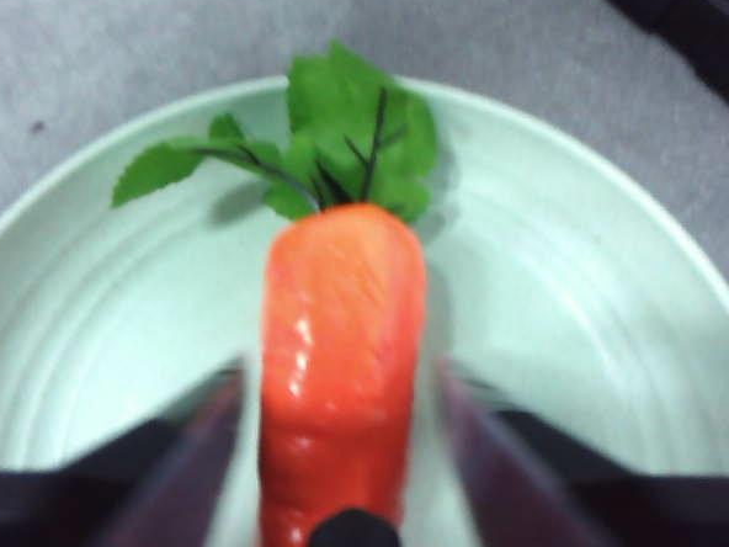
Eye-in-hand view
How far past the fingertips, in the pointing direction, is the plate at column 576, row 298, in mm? 25 mm
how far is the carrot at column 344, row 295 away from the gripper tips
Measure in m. 0.024 m
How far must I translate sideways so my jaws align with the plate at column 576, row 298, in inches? right by 2.6 in
